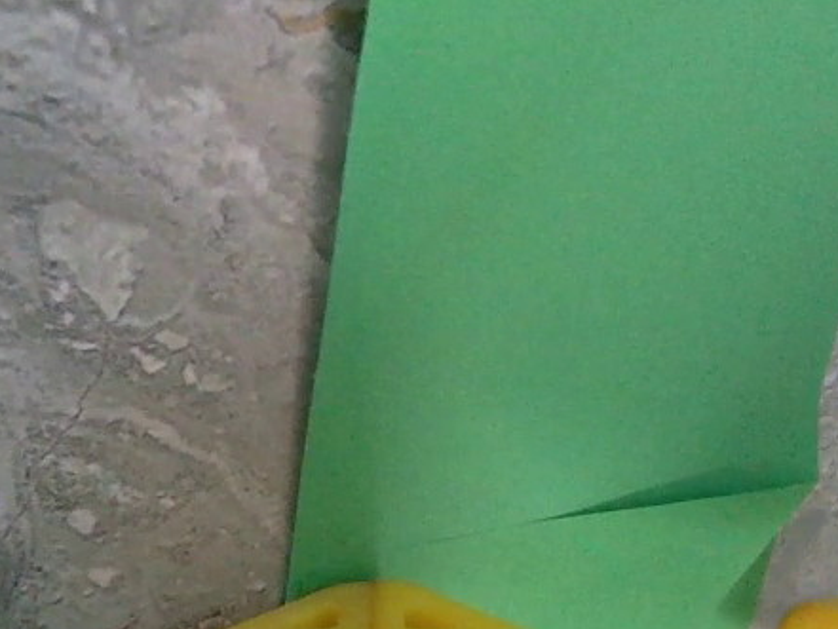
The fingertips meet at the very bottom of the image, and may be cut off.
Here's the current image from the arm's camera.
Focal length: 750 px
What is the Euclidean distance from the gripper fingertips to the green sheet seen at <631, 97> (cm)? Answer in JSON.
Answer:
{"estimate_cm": 7.2}
